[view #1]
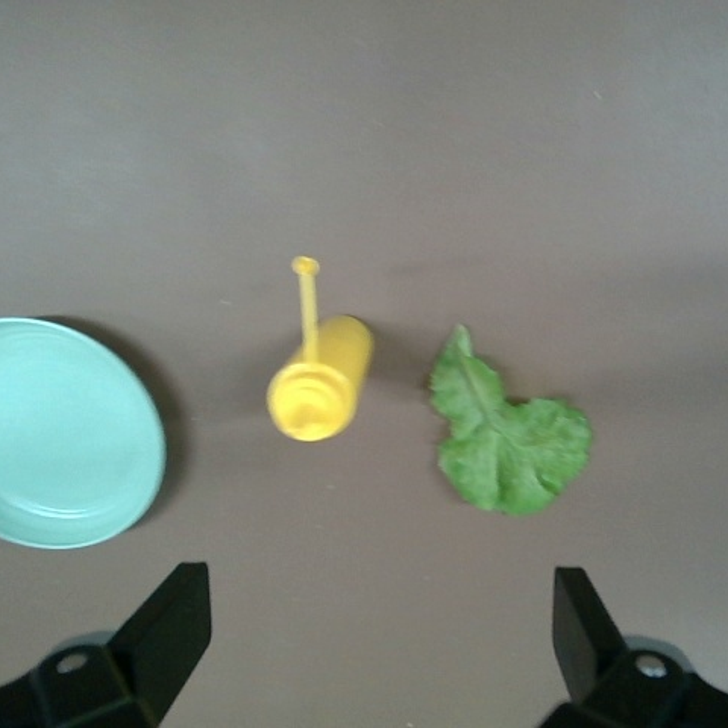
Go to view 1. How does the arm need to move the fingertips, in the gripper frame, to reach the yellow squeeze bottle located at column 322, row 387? Left: 4 cm, up: 3 cm, forward: 17 cm
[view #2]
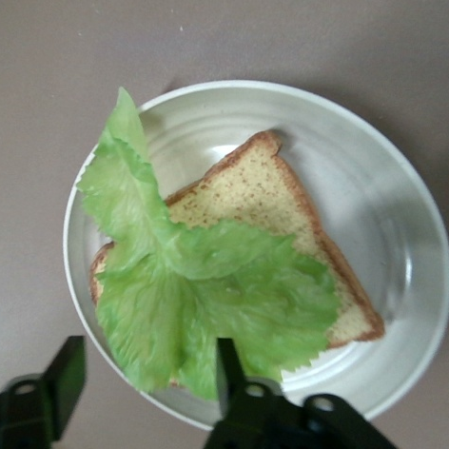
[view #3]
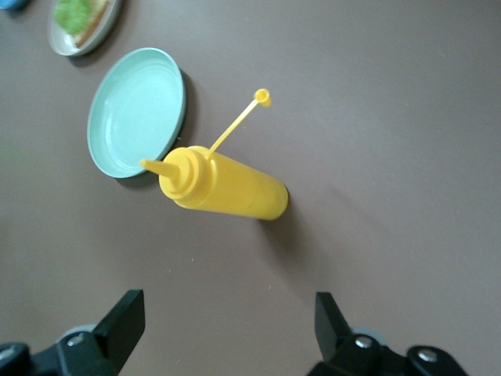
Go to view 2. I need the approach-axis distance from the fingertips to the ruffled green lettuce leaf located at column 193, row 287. 2 cm
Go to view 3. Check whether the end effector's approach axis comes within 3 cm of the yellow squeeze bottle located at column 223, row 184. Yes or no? No
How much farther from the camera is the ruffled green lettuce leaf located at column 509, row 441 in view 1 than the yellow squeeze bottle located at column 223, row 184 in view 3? 26 cm
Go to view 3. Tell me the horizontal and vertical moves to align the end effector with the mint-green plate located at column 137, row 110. Left: 16 cm, up: 15 cm
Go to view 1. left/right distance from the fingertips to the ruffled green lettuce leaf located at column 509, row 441 Right: 8 cm
